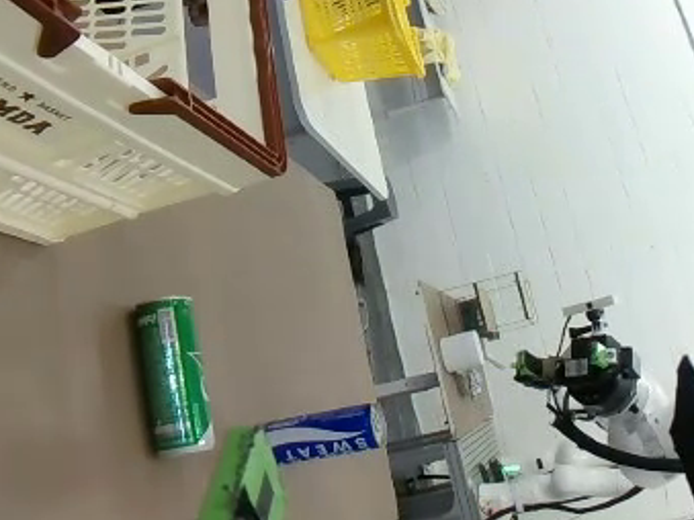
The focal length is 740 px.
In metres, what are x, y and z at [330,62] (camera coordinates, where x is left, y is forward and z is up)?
(0.038, 1.499, 0.407)

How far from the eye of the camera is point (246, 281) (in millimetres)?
882

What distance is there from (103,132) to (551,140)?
4.25 meters

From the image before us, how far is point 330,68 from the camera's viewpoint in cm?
152.1

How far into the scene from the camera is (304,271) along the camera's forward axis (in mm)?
1084

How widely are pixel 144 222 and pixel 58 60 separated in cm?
40.1

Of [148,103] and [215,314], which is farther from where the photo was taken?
[215,314]

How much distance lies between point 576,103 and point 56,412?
13.909 ft

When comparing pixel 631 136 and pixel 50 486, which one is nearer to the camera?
pixel 50 486

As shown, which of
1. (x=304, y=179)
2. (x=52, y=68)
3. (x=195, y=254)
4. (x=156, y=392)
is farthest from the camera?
(x=304, y=179)

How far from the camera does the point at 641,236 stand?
13.469ft

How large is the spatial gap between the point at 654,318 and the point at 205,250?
380.3 cm

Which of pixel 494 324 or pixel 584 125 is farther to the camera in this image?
pixel 584 125

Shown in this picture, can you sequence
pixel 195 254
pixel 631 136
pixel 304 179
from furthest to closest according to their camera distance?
pixel 631 136, pixel 304 179, pixel 195 254

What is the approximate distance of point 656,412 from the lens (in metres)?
0.94

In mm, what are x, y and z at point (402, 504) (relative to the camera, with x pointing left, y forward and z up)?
(-205, 2827, -969)

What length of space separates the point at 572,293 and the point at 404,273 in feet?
3.50

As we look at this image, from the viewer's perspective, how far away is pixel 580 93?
4278 millimetres

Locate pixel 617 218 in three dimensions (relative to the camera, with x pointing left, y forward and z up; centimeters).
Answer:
(-158.7, 416.7, 24.1)

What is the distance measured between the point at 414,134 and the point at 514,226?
0.89m

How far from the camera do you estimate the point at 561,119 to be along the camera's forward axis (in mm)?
4318

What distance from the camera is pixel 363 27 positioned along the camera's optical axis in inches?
55.25

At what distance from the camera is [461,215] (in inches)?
179.27
